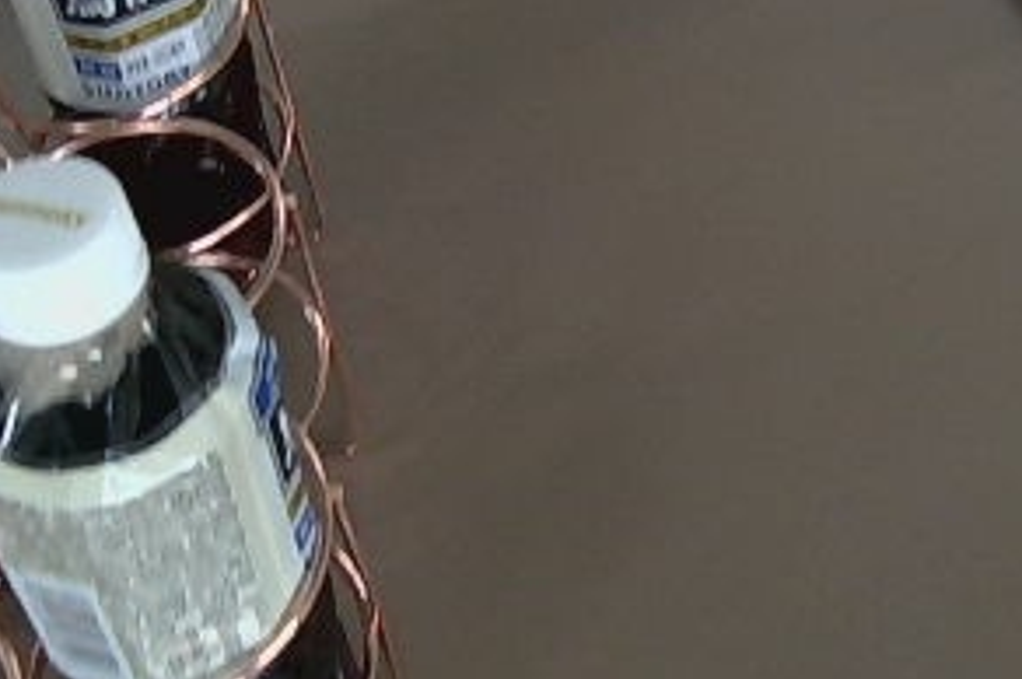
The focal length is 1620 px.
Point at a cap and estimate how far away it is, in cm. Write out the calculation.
Location: (47, 243)
Endpoints: (17, 162), (81, 337)
Apparent size = √((81 - 17)² + (337 - 162)²) = 186 px
True size ≈ 3.5 cm
Depth = focal length · true size / apparent size = 1620 · 3.5 / 186 = 30.5 cm
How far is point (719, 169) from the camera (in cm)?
53.1
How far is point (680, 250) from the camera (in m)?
0.514
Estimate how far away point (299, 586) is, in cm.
33.8
